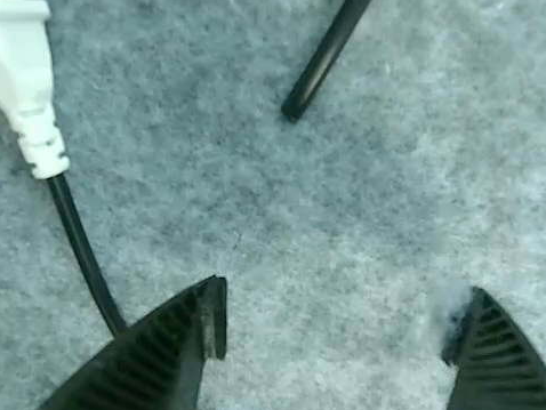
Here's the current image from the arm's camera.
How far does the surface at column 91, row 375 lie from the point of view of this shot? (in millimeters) approx. 88 millimeters
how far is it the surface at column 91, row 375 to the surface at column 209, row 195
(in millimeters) approx. 53 millimeters
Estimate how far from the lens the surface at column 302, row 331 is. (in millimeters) approx. 136 millimeters
